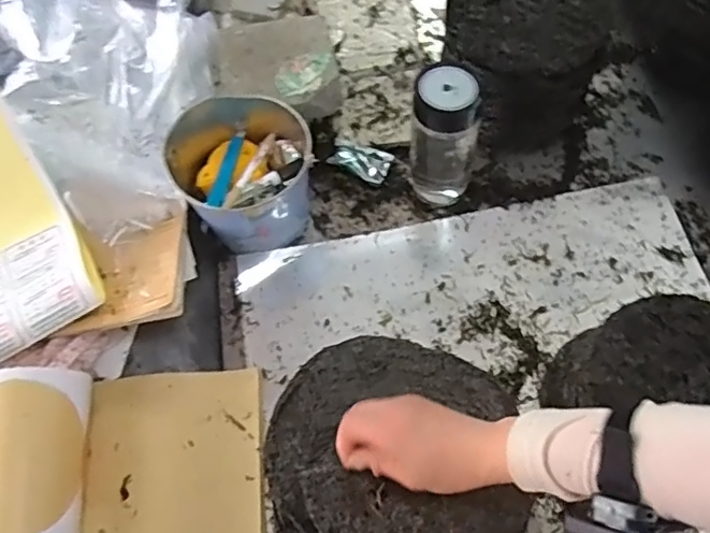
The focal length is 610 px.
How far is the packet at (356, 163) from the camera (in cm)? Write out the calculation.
Endpoints: (333, 146), (389, 173)
Real size ≈ 8.1 cm
Size in the image = √((389 − 333)² + (173 − 146)²) = 62 px
Distance = focal length × real size / size in the image = 610 × 8.1 / 62 = 79.7 cm
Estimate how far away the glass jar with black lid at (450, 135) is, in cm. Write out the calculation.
Endpoints: (450, 63), (440, 206)
Real size ≈ 16.7 cm
Size in the image = √((450 − 440)² + (206 − 63)²) = 143 px
Distance = focal length × real size / size in the image = 610 × 16.7 / 143 = 71.2 cm
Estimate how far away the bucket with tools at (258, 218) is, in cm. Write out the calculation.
Endpoints: (238, 96), (238, 253)
Real size ≈ 18.4 cm
Size in the image = 253 − 96 = 157 px
Distance = focal length × real size / size in the image = 610 × 18.4 / 157 = 71.5 cm
